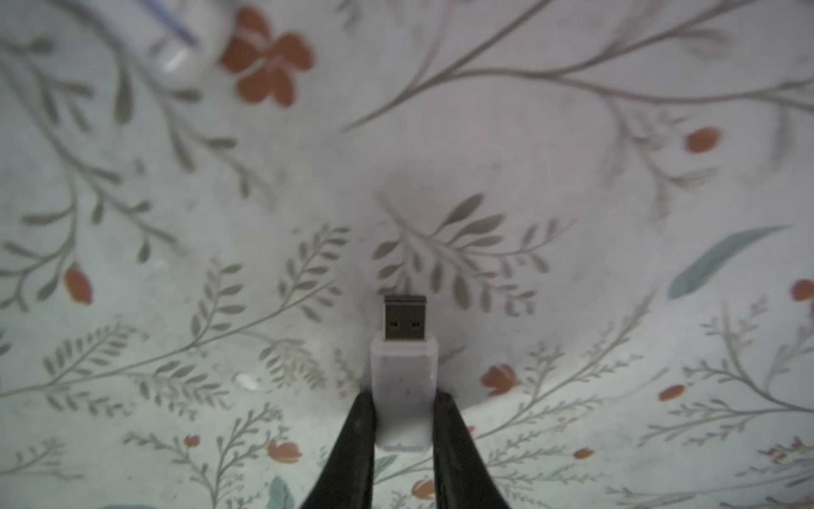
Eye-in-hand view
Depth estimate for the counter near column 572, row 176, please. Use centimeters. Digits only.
7.2
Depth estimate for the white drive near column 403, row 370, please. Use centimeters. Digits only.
8.4
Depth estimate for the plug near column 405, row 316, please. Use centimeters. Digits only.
8.3
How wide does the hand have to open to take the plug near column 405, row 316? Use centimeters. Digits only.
2.0
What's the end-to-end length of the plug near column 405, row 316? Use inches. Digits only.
2.0
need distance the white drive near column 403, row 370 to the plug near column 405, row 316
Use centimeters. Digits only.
1.5
